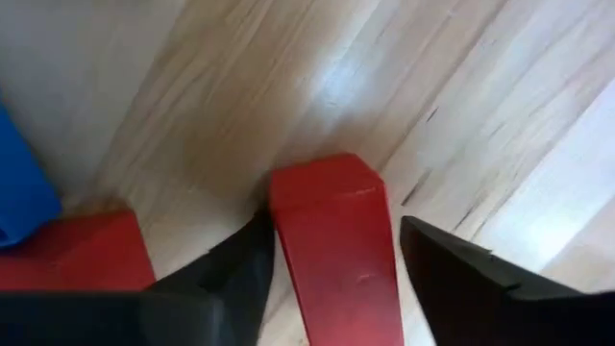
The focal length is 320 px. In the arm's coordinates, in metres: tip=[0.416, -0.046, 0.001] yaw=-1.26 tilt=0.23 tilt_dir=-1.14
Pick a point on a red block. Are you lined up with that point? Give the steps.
Red block: at (331, 239)
Spot straight below the gripper: (344, 230)
Error right in the picture ≈ -0.013 m
Error up in the picture ≈ 0.012 m (as if seen from straight overhead; perspective puts the point's pixel below the landing spot)
Picture right, in the arm's axes = (cos(yaw), sin(yaw)) = (cos(-1.26), sin(-1.26)) = (0.306, -0.952)
Picture up, in the arm's axes = (-sin(yaw), cos(yaw)) = (0.952, 0.306)
Move = error right × picture right + error up × picture up = -0.013 × (0.306, -0.952) + 0.012 × (0.952, 0.306) = (0.007, 0.016) m
Goal = tip + move = (0.416, -0.046) + (0.007, 0.016) = (0.423, -0.030) m
Distance to move = √(0.007² + 0.016²) = 0.017 m
Lined up (within 0.02 m)? 0.017 < 0.02, so yes
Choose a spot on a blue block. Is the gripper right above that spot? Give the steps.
Blue block: at (19, 192)
Spot straight below the gripper: (344, 230)
Error right in the picture ≈ -0.089 m
Error up in the picture ≈ 0.022 m
Picture right, in the arm's axes = (cos(yaw), sin(yaw)) = (cos(-1.26), sin(-1.26)) = (0.306, -0.952)
Picture up, in the arm's axes = (-sin(yaw), cos(yaw)) = (0.952, 0.306)
Move = error right × picture right + error up × picture up = -0.089 × (0.306, -0.952) + 0.022 × (0.952, 0.306) = (-0.006, 0.091) m
Goal = tip + move = (0.416, -0.046) + (-0.006, 0.091) = (0.410, 0.045) m
Distance to move = √((-0.006)² + 0.091²) = 0.091 m
Lined up (within 0.02 m)? 0.091 ≥ 0.02, so no
